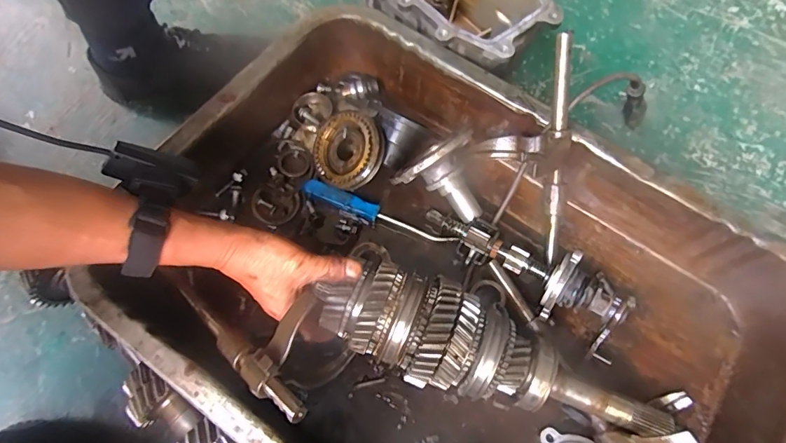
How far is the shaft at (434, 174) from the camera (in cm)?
52.2
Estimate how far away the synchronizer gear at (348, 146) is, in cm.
54.6
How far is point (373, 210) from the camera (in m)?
0.53
